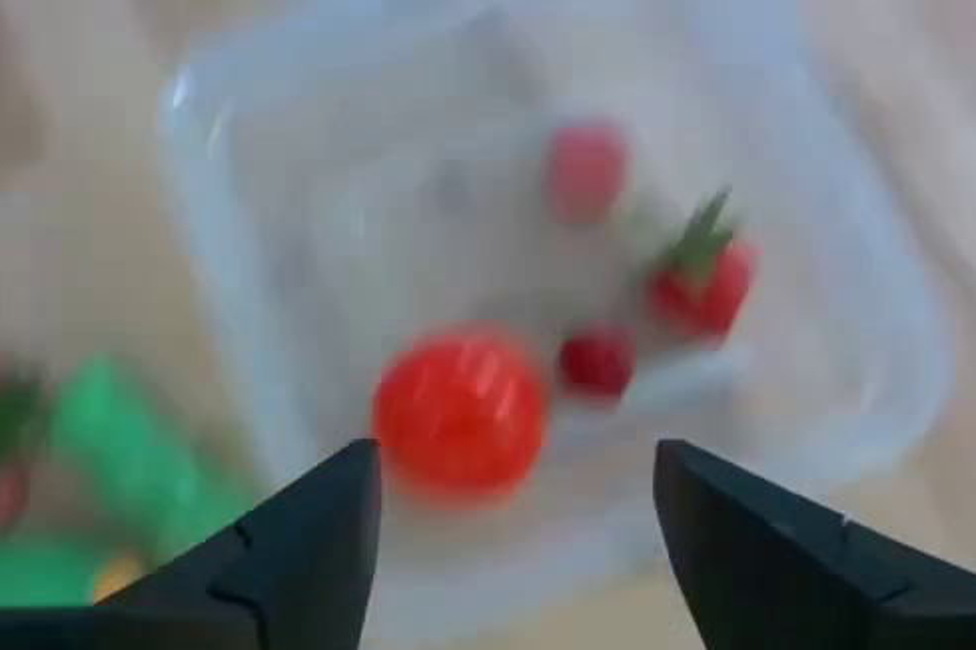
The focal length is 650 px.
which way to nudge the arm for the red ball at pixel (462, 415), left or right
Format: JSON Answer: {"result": "left"}
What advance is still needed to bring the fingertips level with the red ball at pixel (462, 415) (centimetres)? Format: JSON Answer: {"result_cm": 7.9}
